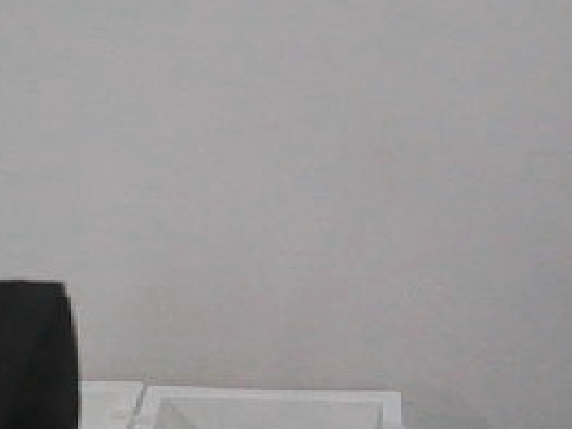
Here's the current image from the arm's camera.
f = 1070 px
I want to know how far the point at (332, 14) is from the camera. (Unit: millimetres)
The point at (332, 14) lies at roughly 656 millimetres from the camera.

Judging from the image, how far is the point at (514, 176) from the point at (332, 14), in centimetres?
The 3D distance between the point at (514, 176) and the point at (332, 14) comes to 16 centimetres.

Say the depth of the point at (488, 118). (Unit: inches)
The z-distance from the camera to the point at (488, 118) is 26 inches.

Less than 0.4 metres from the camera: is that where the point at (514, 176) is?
no

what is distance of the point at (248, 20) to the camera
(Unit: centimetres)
The camera is separated from the point at (248, 20) by 66 centimetres.

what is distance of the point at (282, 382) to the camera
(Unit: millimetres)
The point at (282, 382) sits 757 millimetres from the camera.

